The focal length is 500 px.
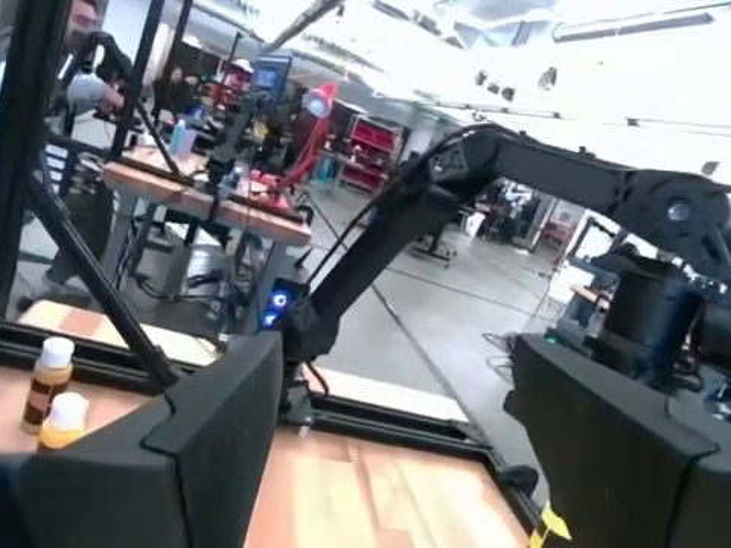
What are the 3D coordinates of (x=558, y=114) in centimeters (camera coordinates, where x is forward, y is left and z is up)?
(508.1, -197.5, 163.6)

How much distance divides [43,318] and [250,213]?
1206 millimetres

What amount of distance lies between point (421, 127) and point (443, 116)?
0.893 feet

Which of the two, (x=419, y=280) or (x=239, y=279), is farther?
(x=419, y=280)

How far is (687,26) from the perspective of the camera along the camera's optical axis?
4.115 m

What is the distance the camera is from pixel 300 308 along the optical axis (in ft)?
2.156

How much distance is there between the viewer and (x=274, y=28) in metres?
4.485

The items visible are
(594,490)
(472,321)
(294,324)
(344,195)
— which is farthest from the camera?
(344,195)

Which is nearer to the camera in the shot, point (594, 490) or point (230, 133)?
point (594, 490)

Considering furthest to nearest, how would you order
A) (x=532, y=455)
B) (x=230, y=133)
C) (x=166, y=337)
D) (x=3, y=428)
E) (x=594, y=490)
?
(x=532, y=455)
(x=230, y=133)
(x=166, y=337)
(x=3, y=428)
(x=594, y=490)

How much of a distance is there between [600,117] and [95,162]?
4.628 m

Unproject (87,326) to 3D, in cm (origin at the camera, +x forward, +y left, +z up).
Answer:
(72.6, 41.4, -7.8)

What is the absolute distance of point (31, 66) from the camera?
485 millimetres

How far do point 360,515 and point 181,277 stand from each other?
8.197ft

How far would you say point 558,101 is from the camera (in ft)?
16.633

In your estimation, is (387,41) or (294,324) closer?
(294,324)

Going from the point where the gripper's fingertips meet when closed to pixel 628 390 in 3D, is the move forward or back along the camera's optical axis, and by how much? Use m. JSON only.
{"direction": "back", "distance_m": 0.031}

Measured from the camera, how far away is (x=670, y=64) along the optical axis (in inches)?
169.55

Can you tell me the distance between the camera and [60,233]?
21.62 inches

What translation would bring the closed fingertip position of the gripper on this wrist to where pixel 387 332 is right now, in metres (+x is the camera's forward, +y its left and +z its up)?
(3.605, -0.153, -0.418)

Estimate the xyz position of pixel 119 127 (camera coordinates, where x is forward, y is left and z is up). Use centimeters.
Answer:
(174.7, 88.3, 52.8)

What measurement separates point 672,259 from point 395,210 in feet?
0.866

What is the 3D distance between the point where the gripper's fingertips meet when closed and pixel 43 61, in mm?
555

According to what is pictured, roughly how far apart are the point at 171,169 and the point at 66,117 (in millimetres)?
389

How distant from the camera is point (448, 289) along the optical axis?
214.68 inches

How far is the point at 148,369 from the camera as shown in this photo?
0.626 meters

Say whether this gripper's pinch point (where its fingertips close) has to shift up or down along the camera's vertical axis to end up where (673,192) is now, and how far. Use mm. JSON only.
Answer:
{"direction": "up", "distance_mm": 76}
